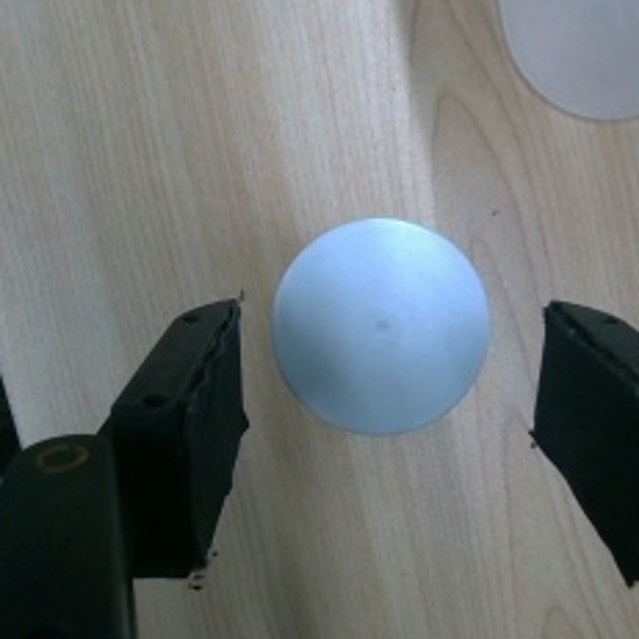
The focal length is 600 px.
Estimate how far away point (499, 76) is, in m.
0.159
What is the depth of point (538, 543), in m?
0.168
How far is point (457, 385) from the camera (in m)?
0.108
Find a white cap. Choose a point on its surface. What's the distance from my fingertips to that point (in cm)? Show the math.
Where the fingertips would meet: at (386, 341), depth: about 11.2 cm
White cap: at (383, 313), depth: about 10.8 cm
Forward = object depth - fingertip depth = 10.8 - 11.2 = -0.4 cm
Right of the fingertips: about -0.1 cm
Down from the fingertips: about -0.5 cm
Distance = sqrt(forward^2 + right^2 + down^2) = sqrt((-0.4)^2 + (-0.1)^2 + (-0.5)^2) = 0.6 cm
